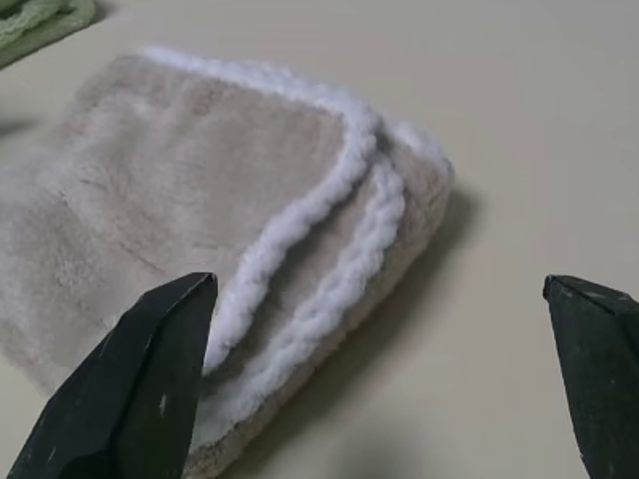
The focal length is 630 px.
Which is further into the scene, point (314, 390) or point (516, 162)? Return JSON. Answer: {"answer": "point (516, 162)"}
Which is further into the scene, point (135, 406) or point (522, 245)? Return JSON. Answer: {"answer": "point (522, 245)"}
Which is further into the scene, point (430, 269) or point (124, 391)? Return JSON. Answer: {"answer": "point (430, 269)"}
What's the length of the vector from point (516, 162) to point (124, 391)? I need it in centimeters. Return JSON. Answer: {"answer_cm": 16.1}
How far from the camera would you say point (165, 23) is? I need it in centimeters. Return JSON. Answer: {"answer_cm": 39.3}
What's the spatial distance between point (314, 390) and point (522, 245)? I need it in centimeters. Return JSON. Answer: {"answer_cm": 7.2}
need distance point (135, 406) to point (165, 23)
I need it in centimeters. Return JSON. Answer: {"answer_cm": 35.6}
